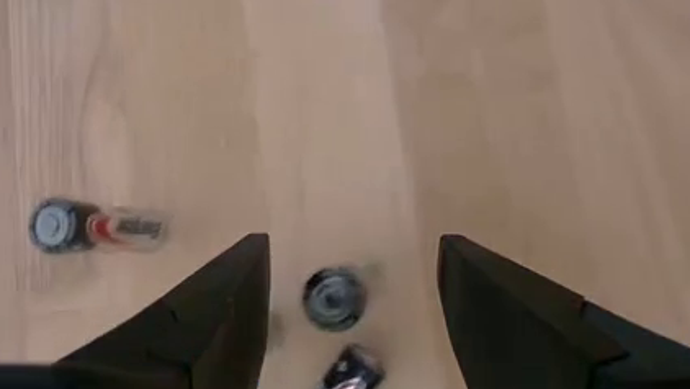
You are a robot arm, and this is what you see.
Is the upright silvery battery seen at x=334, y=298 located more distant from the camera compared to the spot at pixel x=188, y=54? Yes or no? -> No
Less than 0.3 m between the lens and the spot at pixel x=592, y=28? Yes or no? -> Yes
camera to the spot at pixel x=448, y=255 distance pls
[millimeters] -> ~104 mm
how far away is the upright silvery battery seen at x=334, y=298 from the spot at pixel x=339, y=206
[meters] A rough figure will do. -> ~0.06 m
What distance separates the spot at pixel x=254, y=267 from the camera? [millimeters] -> ~86 mm
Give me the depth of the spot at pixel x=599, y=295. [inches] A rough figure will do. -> ~6 in
